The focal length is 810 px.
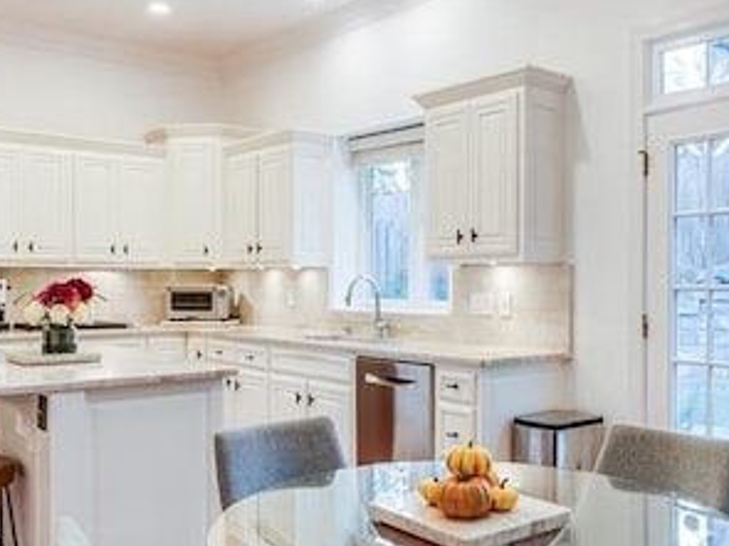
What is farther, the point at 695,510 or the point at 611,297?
the point at 611,297

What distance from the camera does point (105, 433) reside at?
9.98ft

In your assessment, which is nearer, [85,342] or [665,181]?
[665,181]

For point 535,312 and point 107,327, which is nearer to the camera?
point 535,312

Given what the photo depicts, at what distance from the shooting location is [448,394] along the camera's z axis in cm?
392

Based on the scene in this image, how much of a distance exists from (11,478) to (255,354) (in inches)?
95.8

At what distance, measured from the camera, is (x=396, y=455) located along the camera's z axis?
418 cm

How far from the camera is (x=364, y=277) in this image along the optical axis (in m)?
5.38

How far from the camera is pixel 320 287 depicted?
5.86 metres

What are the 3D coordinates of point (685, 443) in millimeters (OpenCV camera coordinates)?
(961, 512, 2415)

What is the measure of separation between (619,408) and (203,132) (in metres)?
3.85

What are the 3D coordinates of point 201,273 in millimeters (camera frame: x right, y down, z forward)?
(-1390, 5, 6873)

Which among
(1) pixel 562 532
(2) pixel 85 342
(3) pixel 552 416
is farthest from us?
(2) pixel 85 342

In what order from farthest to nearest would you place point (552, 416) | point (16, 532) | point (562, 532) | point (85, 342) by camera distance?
1. point (85, 342)
2. point (552, 416)
3. point (16, 532)
4. point (562, 532)

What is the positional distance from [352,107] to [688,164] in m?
2.57

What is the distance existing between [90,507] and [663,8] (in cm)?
324

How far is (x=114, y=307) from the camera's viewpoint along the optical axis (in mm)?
6429

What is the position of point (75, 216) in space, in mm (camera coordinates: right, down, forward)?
(-2129, -414, 5942)

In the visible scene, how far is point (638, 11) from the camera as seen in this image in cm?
381

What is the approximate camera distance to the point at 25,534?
3.11 metres

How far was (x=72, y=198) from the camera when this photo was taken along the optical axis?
5.93 meters

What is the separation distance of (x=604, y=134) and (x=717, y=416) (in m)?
1.42

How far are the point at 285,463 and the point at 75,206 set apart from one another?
403 cm
